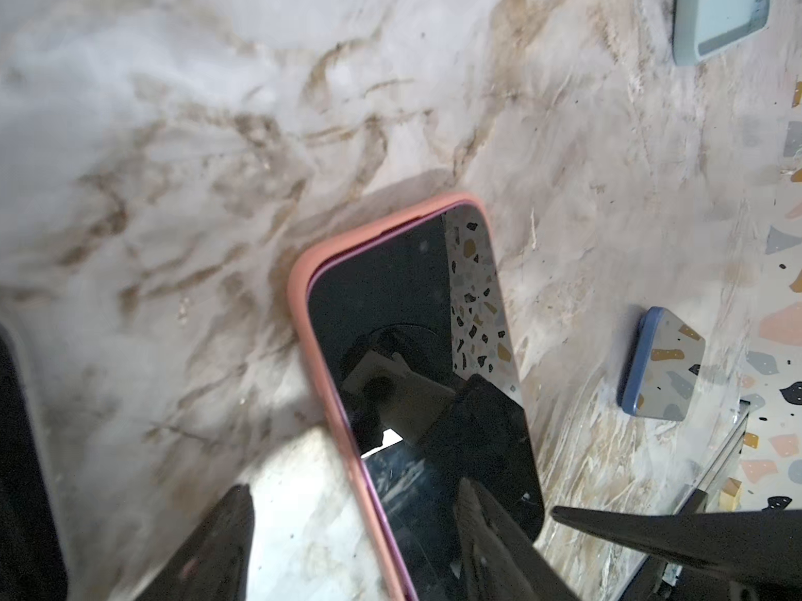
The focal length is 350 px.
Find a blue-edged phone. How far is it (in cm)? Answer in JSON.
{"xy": [662, 364], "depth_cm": 24.2}
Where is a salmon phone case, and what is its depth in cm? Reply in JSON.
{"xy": [301, 283], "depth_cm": 9.4}
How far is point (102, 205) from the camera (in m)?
0.073
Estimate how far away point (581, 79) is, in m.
0.159
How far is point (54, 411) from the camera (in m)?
0.074
